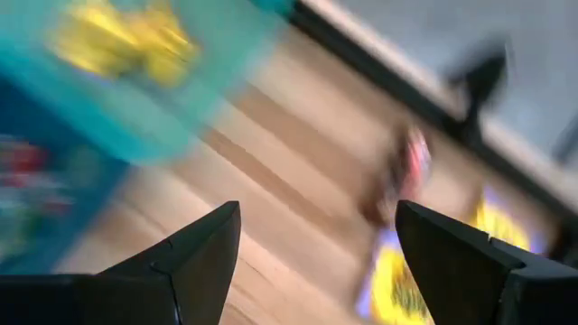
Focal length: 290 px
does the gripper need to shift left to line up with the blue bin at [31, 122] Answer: Yes.
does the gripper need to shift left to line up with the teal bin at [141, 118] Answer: Yes.
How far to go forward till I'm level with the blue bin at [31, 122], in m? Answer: About 0.174 metres.
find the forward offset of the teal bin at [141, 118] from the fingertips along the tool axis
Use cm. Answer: About 18.1 centimetres.
